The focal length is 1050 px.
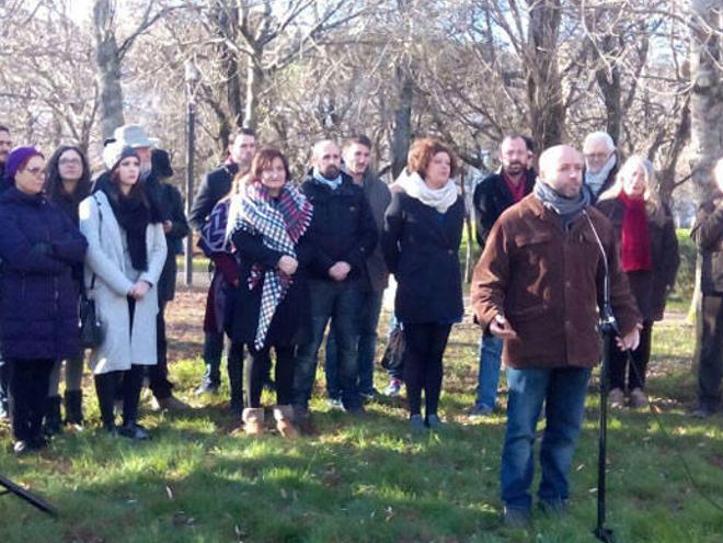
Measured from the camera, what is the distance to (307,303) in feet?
23.4

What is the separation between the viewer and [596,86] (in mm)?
19666

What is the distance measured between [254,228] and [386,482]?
6.26ft

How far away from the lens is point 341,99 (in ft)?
70.0

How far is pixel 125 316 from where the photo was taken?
274 inches

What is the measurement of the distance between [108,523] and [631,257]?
433 cm

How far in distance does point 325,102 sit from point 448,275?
16.2 meters

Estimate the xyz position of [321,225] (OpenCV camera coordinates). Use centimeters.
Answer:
(-28, -32, 734)

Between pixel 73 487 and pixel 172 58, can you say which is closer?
pixel 73 487

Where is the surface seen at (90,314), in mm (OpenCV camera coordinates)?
(-1759, 277, 6797)

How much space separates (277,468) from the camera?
20.4 ft

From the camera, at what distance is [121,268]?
6.94 meters

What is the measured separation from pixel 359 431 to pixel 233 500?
150 cm

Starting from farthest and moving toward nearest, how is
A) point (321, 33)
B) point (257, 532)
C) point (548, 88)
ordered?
point (321, 33)
point (548, 88)
point (257, 532)

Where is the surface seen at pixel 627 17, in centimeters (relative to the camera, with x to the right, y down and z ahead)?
(268, -256, 1057)

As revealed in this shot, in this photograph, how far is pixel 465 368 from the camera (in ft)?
33.0

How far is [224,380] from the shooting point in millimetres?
8904

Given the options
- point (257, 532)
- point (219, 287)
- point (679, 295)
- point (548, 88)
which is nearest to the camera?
point (257, 532)

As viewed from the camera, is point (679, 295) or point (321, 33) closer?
point (321, 33)

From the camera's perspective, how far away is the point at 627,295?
5.64 metres

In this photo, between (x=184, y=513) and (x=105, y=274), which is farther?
(x=105, y=274)

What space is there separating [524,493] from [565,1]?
7.88 meters

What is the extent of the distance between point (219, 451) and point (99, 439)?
0.86m
